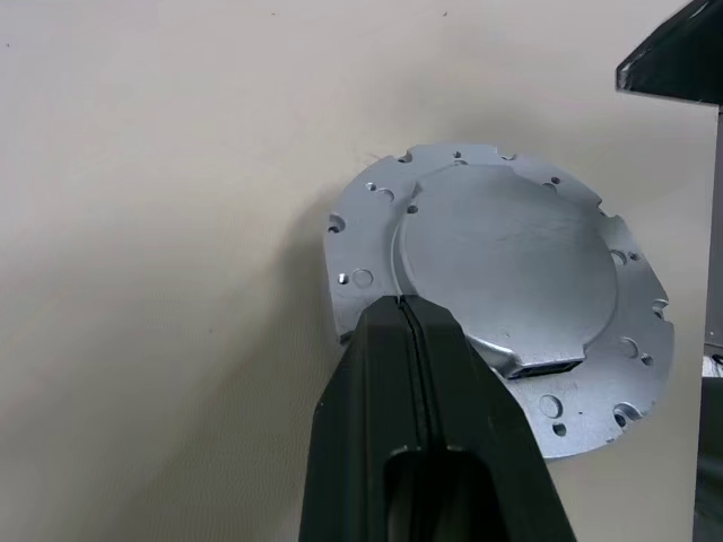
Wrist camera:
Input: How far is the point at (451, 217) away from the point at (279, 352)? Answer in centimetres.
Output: 6.1
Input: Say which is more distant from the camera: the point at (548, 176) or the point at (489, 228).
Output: point at (548, 176)
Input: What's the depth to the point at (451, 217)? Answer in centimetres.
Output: 12.0
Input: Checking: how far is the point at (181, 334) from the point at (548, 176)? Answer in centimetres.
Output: 12.0
